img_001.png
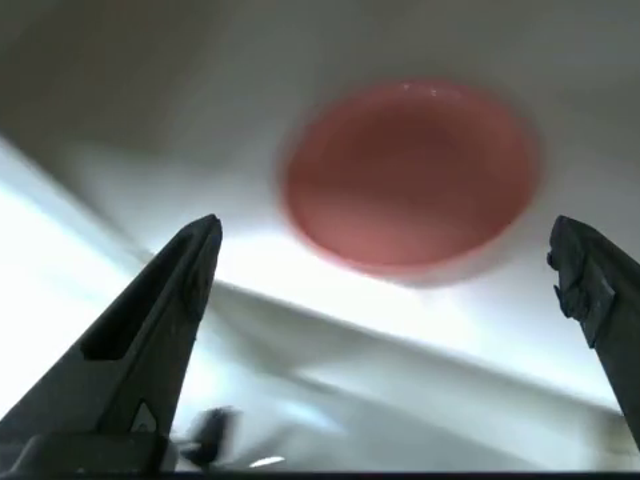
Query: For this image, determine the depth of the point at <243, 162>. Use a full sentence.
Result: The point at <243, 162> lies at roughly 32.0 cm from the camera.
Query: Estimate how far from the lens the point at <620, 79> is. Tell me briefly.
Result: The depth at the point at <620, 79> is 25.7 cm.
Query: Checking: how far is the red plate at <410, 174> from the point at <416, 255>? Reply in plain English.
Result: Straight-line distance, the red plate at <410, 174> to the point at <416, 255>: 5.4 cm.
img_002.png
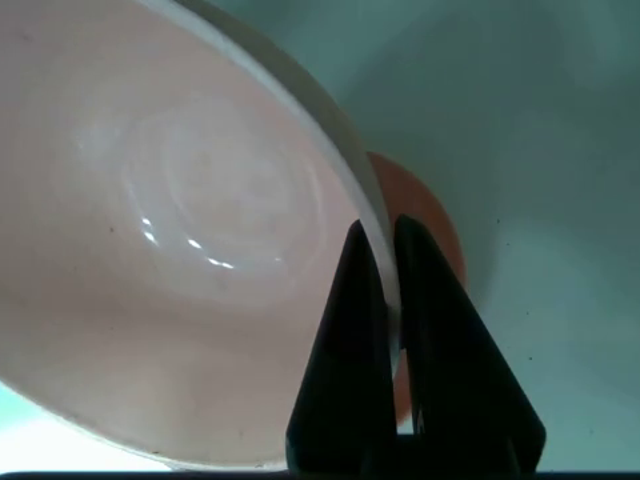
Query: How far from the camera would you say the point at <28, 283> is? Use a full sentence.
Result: The point at <28, 283> has a depth from the camera of 16.3 cm.
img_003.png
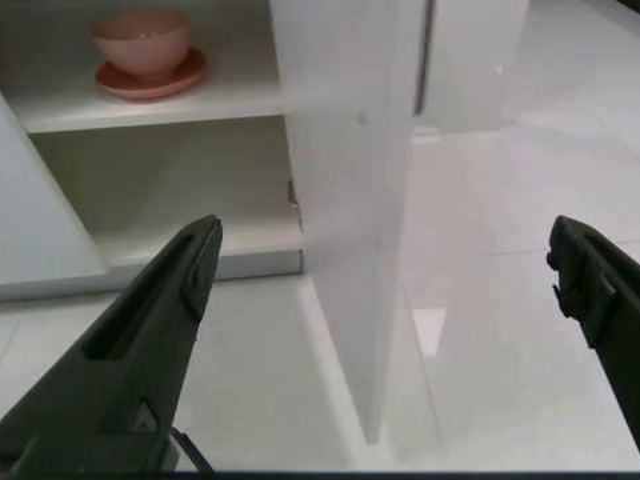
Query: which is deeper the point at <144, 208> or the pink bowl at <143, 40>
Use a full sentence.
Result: Between the point at <144, 208> and the pink bowl at <143, 40>, the one lying at greater depth is the point at <144, 208>.
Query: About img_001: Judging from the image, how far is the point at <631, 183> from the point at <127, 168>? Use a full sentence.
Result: The actual distance between the point at <631, 183> and the point at <127, 168> is close to 35.4 cm.
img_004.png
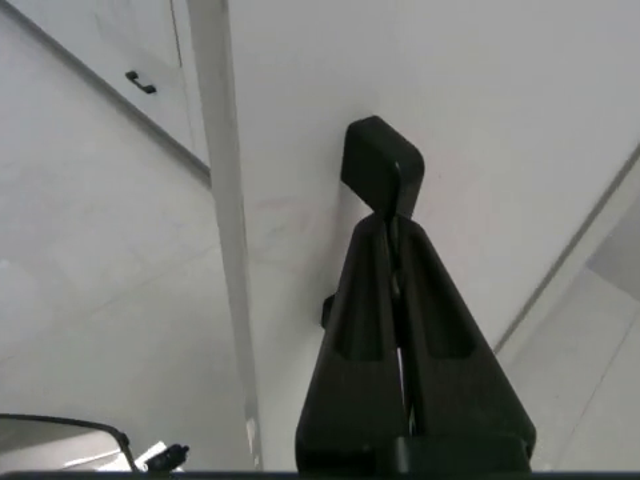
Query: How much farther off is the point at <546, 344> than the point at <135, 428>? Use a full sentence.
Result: The point at <546, 344> is more remote from the camera than the point at <135, 428> by 12.5 cm.
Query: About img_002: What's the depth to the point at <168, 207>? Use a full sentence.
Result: The z-distance from the camera to the point at <168, 207> is 16.3 cm.
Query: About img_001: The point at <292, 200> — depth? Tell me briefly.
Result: The depth of the point at <292, 200> is 27.6 cm.
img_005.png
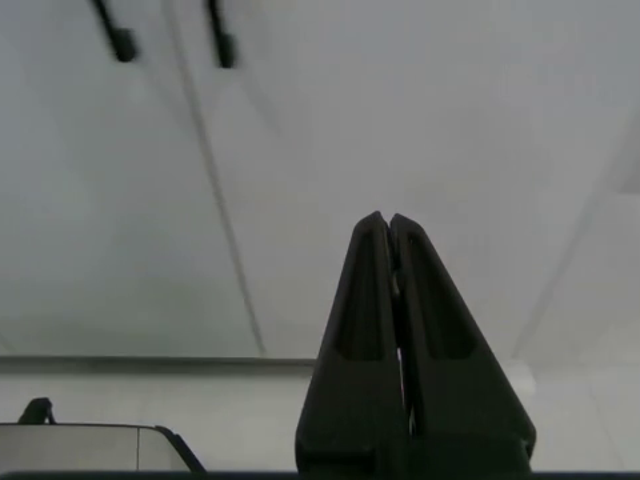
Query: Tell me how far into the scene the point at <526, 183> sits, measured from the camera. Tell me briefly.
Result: The point at <526, 183> is at a depth of 39.4 cm.
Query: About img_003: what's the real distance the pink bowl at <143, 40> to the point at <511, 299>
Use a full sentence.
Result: The point at <511, 299> lies at a distance from the pink bowl at <143, 40> of about 78.3 cm.
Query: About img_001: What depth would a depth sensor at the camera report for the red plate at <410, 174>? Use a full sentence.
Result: The distance from the camera to the red plate at <410, 174> is 25.6 cm.
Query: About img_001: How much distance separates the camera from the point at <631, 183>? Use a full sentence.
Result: Measured from the camera, the point at <631, 183> is 22.1 cm away.
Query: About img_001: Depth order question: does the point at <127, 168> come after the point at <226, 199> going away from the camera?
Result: yes
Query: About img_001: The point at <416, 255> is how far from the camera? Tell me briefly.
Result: The point at <416, 255> is at a depth of 23.1 cm.
